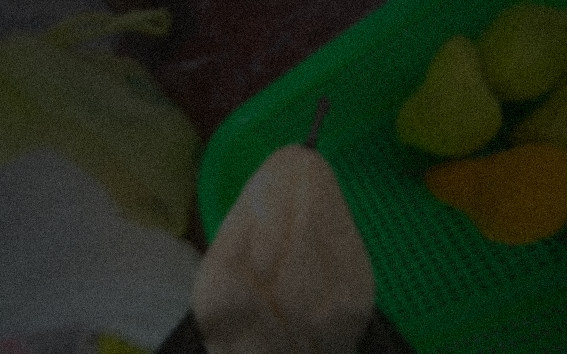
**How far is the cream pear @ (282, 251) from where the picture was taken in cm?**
Roughly 7.2 cm.

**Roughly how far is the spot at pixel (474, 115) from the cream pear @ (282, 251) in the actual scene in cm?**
Roughly 17.7 cm.

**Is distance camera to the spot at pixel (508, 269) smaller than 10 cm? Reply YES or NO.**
NO.

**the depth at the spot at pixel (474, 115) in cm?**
Roughly 15.7 cm.

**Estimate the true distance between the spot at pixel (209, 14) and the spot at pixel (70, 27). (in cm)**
Roughly 22.1 cm.

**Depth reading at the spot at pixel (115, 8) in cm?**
Roughly 34.3 cm.

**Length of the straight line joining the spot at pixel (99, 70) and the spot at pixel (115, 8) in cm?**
Roughly 23.5 cm.

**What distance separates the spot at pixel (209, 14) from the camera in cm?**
Roughly 37.0 cm.

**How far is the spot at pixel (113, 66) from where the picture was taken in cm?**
Roughly 22.7 cm.

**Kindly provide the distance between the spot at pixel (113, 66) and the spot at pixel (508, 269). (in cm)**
Roughly 41.8 cm.

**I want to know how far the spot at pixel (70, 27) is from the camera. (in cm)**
Roughly 20.7 cm.

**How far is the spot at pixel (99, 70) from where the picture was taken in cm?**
Roughly 19.9 cm.

